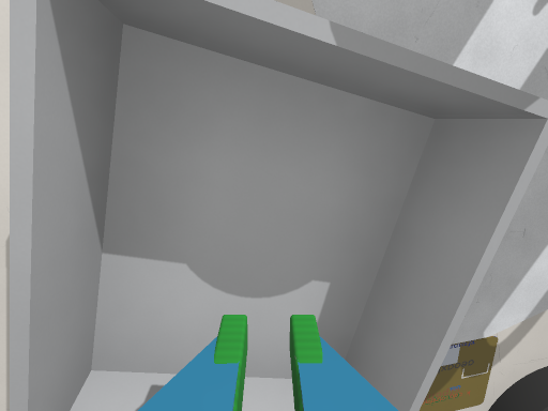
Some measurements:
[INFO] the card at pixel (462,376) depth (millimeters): 166
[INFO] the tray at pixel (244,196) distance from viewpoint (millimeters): 108
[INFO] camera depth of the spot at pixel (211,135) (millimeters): 100
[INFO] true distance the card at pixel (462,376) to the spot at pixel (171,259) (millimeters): 182
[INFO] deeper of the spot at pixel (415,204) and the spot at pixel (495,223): spot at pixel (415,204)
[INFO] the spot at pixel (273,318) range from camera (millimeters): 127
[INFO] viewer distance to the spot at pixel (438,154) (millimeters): 107
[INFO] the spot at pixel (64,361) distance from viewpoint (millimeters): 90
